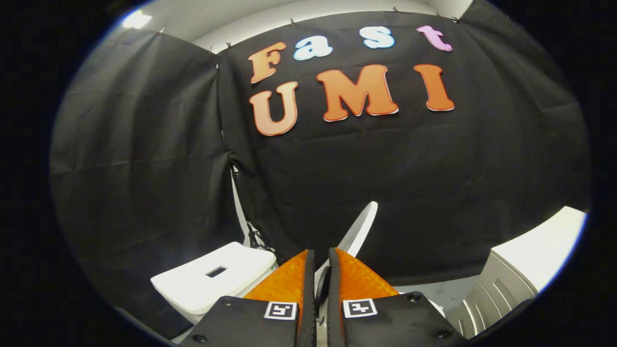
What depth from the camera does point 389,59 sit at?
2.565ft

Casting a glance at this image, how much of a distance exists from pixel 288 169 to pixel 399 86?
829 millimetres

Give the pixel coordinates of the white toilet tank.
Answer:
(213, 278)

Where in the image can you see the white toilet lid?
(362, 227)

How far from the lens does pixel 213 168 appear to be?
3.539 ft

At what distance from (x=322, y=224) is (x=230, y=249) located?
66.8cm

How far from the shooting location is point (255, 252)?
535 mm

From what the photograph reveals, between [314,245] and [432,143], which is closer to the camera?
[432,143]

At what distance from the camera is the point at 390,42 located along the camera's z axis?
75.9 cm

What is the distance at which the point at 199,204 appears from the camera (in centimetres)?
90.9

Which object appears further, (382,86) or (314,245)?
(314,245)

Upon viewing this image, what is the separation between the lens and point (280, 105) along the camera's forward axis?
1.047 metres

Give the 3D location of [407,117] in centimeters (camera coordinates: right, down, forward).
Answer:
(49.0, -32.8, 80.7)

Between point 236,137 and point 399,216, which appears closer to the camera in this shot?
point 399,216

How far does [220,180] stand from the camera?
3.631 ft

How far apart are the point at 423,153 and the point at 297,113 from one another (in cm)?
72.7

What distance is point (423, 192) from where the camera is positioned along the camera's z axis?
0.839 meters

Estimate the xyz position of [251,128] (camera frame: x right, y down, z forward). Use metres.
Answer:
(-0.380, -0.343, 1.181)

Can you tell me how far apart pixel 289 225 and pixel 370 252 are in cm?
56.9
